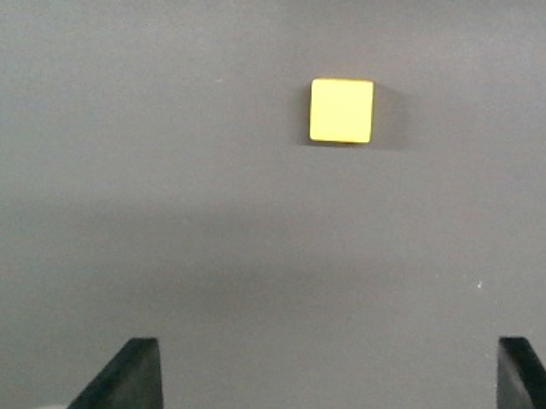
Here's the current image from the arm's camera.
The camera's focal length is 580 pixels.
> Find out if the block at (341,111) is farther than 20 centimetres from the camera
A. Yes B. No
A.
> What's the straight distance from pixel (503,156) over to the block at (341,111)?
A. 31.8 centimetres B. 16.0 centimetres
B.
> is pixel (17,273) closer than 100 centimetres to the camera
A. Yes B. No
A.
> In this picture, how far from the camera is pixel (113,285)?
A. 37.4 centimetres B. 94.6 centimetres C. 59.5 centimetres D. 150.5 centimetres
C.
> Give the depth of pixel (442,248) relative to the camera.
A. 232.9 centimetres B. 87.0 centimetres C. 53.2 centimetres D. 142.4 centimetres
C.
> Pixel (113,285) from pixel (17,273), distance?
A. 4.6 centimetres B. 9.6 centimetres
B.
> Pixel (174,313) closer than pixel (503,156)?
A. No B. Yes
A.
> In this picture, how far from the camera is pixel (0,95)?
A. 57.0 centimetres B. 112.2 centimetres
A.
